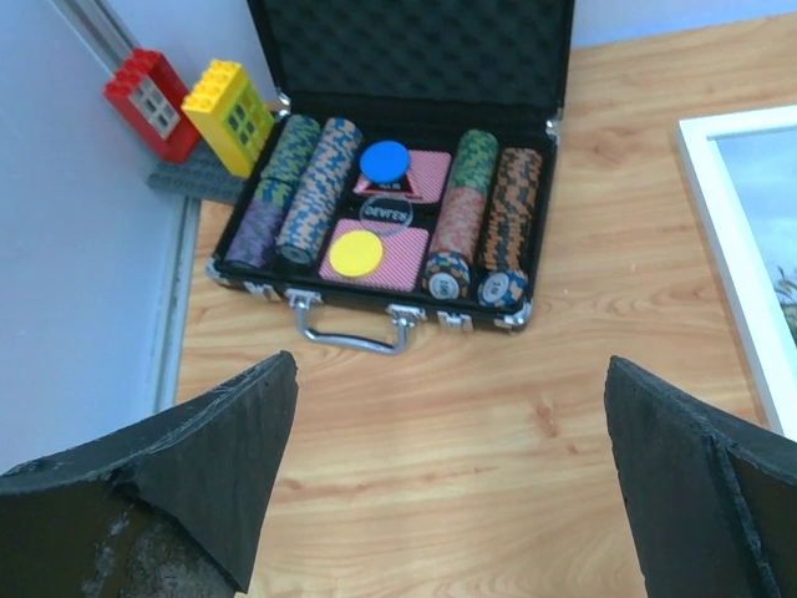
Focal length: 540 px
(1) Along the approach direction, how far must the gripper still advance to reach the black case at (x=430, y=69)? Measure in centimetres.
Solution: Around 42.2 cm forward.
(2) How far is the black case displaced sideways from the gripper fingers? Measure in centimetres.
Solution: Something like 2.2 cm to the left.
